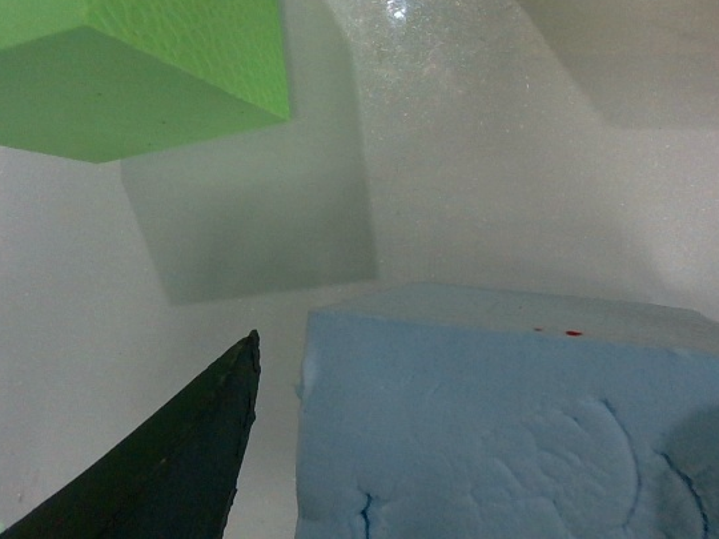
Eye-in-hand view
The z-distance from the camera to the steel-blue block at pixel (559, 431) is 63 mm.
